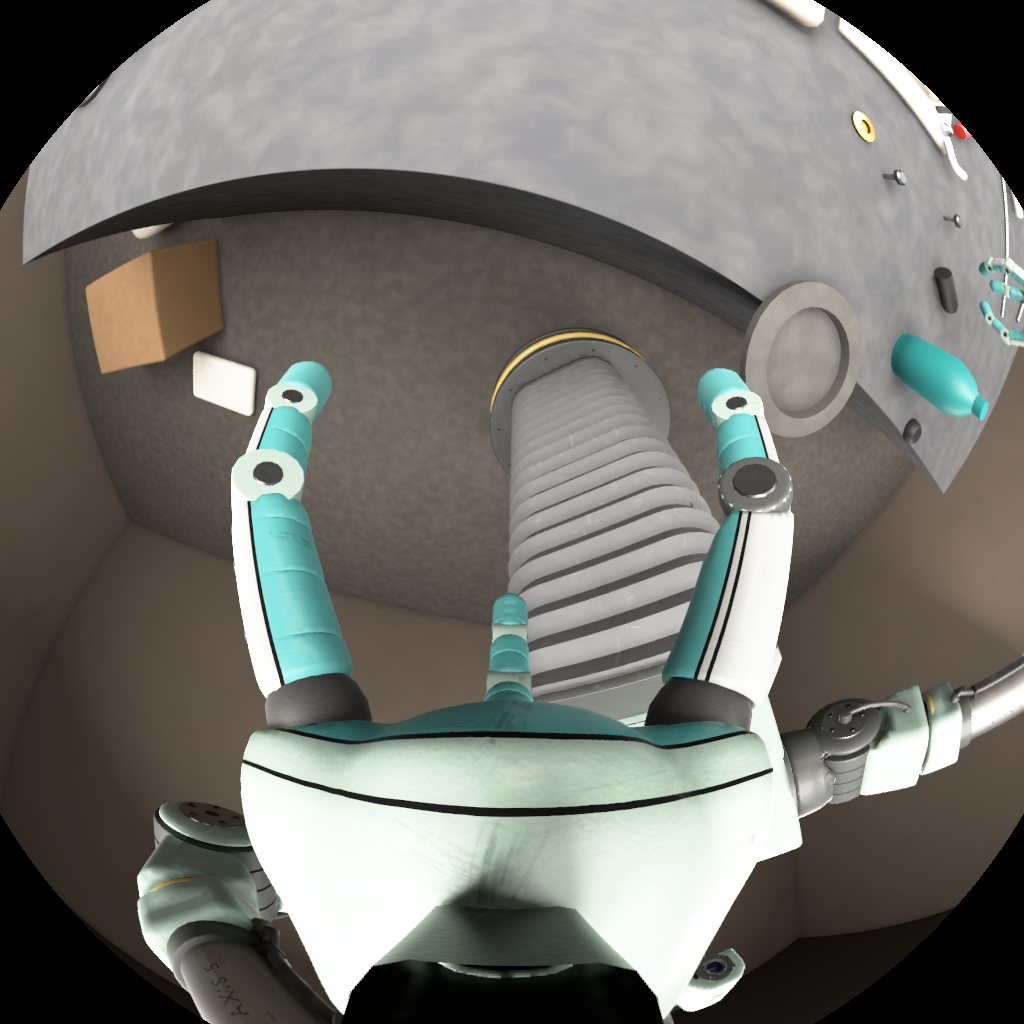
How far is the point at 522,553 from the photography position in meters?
0.488

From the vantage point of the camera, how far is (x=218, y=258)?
0.755 metres

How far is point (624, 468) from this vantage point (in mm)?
492

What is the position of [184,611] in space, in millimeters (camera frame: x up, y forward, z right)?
(-606, 1474, -1995)

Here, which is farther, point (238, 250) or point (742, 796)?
point (238, 250)

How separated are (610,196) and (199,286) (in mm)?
1359

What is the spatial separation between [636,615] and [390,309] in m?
1.125

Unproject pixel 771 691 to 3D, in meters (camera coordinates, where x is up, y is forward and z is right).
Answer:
(-1.418, 2.057, 2.049)

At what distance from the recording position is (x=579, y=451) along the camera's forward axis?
22.68 inches

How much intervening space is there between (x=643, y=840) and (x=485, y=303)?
1181mm

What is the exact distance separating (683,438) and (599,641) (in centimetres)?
119.7

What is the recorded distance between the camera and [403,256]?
870 millimetres

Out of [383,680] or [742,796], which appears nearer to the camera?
[742,796]

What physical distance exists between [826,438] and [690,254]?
163.6cm

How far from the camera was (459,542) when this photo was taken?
167.0cm

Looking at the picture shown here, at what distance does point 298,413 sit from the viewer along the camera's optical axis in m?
0.083

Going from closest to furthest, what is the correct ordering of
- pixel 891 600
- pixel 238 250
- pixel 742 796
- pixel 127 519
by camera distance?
pixel 742 796
pixel 238 250
pixel 891 600
pixel 127 519

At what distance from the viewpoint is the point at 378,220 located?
0.782 meters

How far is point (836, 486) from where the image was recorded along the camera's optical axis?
1397 mm

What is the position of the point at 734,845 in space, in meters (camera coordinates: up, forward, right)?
(-0.040, 0.024, 0.027)

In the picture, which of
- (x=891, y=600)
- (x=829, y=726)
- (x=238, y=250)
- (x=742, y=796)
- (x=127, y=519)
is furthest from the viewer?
(x=127, y=519)

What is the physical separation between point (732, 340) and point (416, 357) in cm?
111.2

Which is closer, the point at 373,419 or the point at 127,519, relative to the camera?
the point at 373,419
